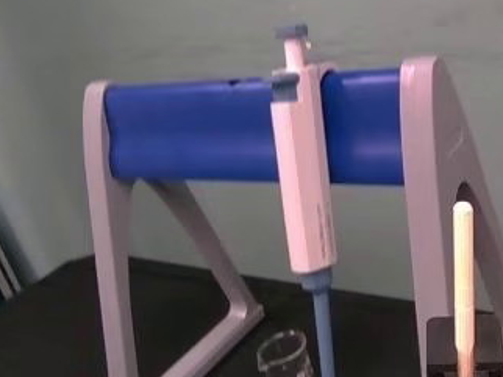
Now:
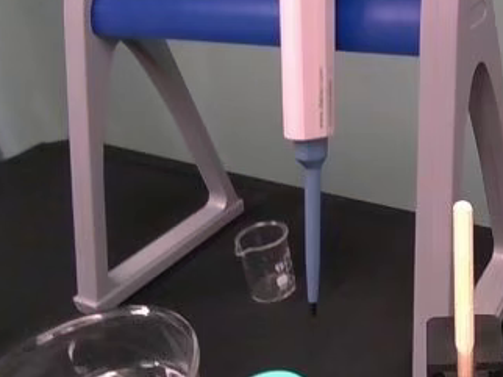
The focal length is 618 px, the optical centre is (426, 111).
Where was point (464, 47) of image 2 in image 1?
[444, 174]
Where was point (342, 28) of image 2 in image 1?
[334, 164]
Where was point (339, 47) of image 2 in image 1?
[333, 181]
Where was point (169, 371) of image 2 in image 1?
out of view
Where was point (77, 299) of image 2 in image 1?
out of view
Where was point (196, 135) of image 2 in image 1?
[211, 248]
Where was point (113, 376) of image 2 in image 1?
out of view
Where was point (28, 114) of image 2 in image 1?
[52, 222]
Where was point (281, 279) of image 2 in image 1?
out of view
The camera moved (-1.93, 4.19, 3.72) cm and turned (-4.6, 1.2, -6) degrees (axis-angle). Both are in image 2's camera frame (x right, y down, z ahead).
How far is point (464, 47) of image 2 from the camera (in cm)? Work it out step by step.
Match in image 1: (444, 174)
Lens distortion: small
Without the rotation = (444, 174) rotated by (4.6, -1.2, 6) degrees = (427, 125)
Parallax in y = 125 - 47 = 78 px
Pixels from centre = 125 - 111 = 14 px
Depth = (focal length * move down - pixels from centre * move ahead) / parallax = (618 * 4.19 - 14 * 3.72) / 78 = (2589.42 - 52.08) / 78 = 2537.34 / 78 = 32.5 cm
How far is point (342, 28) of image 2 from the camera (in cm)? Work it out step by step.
Match in image 1: (334, 164)
Lens distortion: small
Without the rotation = (334, 164) rotated by (4.6, -1.2, 6) degrees = (319, 104)
Parallax in y = 104 - 28 = 76 px
Pixels from centre = 104 - 111 = -7 px
Depth = (focal length * move down - pixels from centre * move ahead) / parallax = (618 * 4.19 - (-7) * 3.72) / 76 = (2589.42 - (-26.04)) / 76 = 2615.46 / 76 = 34.4 cm
